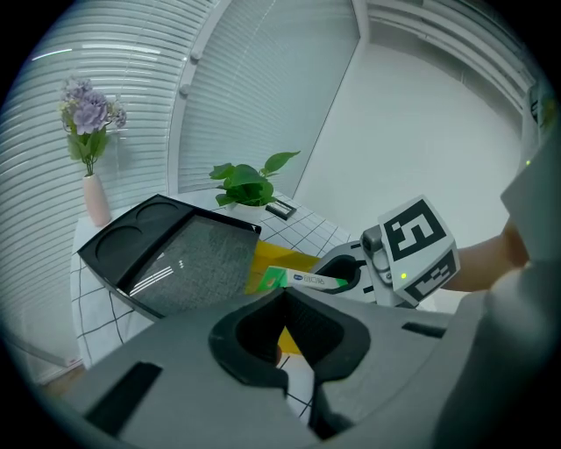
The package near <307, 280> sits 0.16 m from the camera.
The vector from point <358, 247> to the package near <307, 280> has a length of 0.09 m.
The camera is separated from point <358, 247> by 0.17 m.
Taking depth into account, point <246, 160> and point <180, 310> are 0.65 m apart.
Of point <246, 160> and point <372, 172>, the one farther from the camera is point <372, 172>.
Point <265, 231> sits 0.40 m from the camera.
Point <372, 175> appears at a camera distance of 0.94 m.
